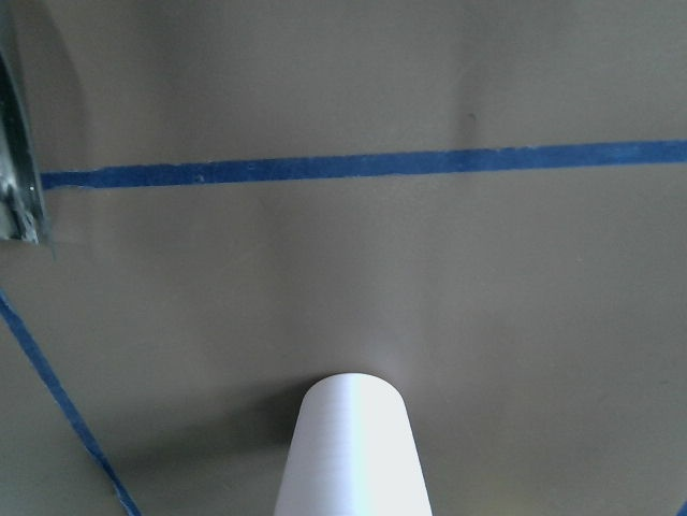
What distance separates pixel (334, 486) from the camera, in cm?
about 20.5 centimetres
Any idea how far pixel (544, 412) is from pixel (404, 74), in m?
about 0.213 metres
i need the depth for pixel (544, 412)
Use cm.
about 28.7 centimetres
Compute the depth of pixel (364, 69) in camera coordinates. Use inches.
about 6.8 inches
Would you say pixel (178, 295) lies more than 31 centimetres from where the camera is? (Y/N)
N
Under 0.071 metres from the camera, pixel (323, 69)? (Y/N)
N
